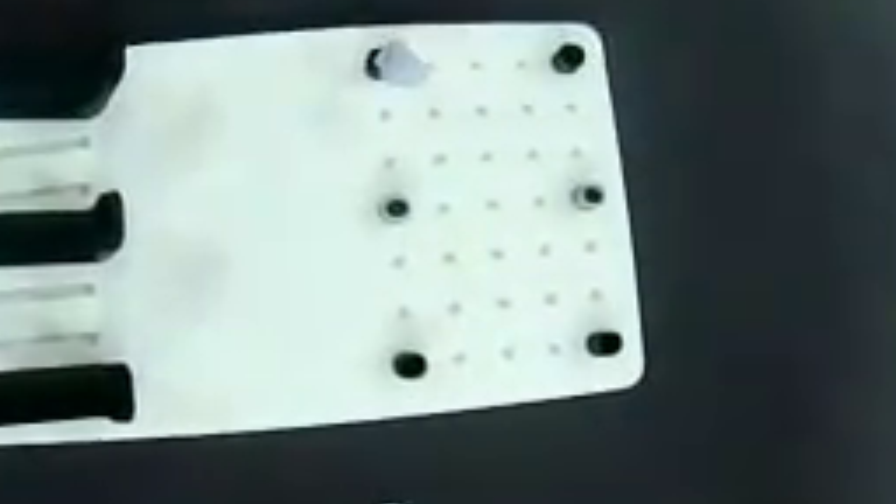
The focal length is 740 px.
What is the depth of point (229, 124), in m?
0.283
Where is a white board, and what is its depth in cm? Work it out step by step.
Pixel: (271, 292)
Opposite edges: (259, 35), (290, 425)
Apparent size = √((290 - 259)² + (425 - 35)²) = 391 px
True size ≈ 15.8 cm
Depth = focal length × true size / apparent size = 740 × 15.8 / 391 = 29.9 cm
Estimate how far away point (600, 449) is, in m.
0.299
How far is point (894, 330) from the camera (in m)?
0.322
